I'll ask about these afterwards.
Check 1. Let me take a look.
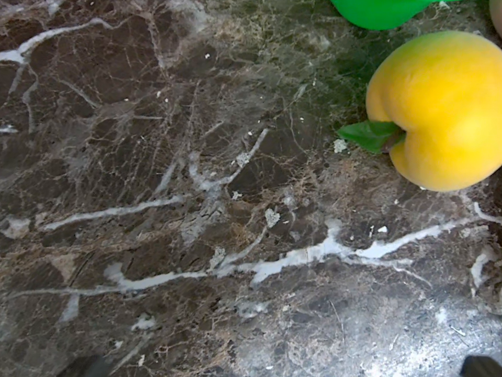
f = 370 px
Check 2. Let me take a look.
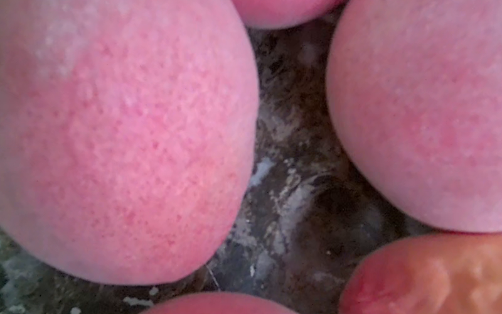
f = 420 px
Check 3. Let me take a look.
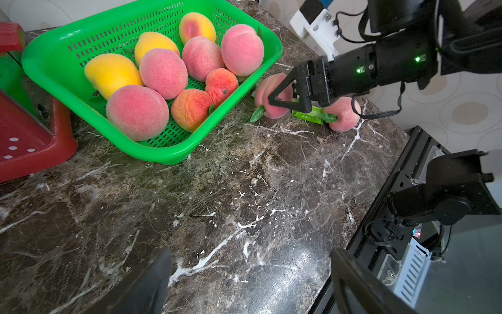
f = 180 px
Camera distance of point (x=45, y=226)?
approximately 0.23 metres
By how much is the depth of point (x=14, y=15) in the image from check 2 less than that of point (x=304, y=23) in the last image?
0.19 metres
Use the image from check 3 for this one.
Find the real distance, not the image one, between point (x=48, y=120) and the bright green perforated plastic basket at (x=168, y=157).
approximately 0.19 metres
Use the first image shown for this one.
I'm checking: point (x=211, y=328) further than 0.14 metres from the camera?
yep
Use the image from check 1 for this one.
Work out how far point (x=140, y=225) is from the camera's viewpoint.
approximately 0.23 metres
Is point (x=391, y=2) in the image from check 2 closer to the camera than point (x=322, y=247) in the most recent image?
yep
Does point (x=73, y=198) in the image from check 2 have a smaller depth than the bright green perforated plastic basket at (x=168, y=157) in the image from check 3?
yep
